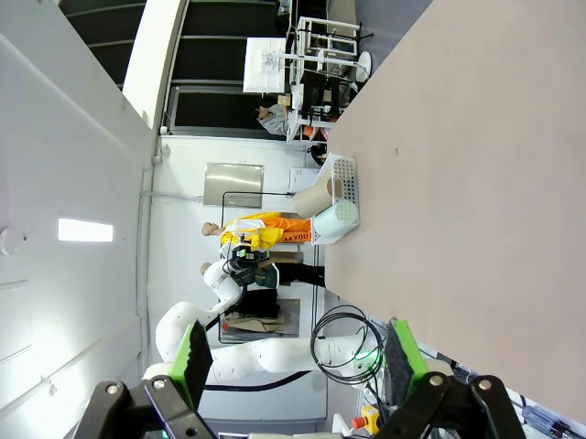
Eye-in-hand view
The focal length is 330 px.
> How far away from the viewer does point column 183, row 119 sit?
About 434 cm
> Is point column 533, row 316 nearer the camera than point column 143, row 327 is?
Yes
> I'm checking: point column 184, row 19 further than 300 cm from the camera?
Yes
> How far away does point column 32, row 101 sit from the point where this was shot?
About 156 cm
